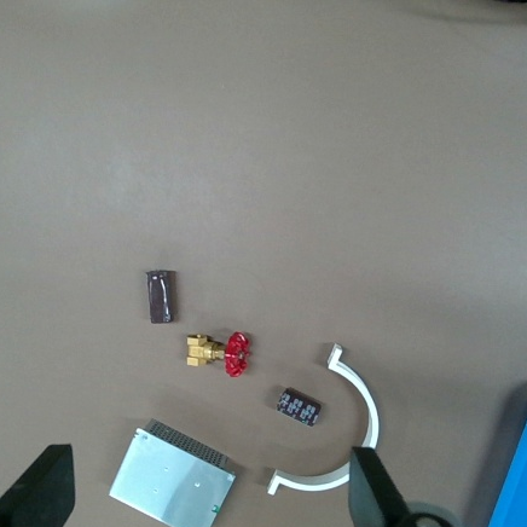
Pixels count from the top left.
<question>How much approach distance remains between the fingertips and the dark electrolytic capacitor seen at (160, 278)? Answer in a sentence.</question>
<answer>Moving straight along its axis, the tool tip reaches the level of the dark electrolytic capacitor seen at (160, 278) after 38.8 cm.</answer>
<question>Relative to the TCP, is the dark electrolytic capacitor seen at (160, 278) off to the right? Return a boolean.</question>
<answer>False</answer>
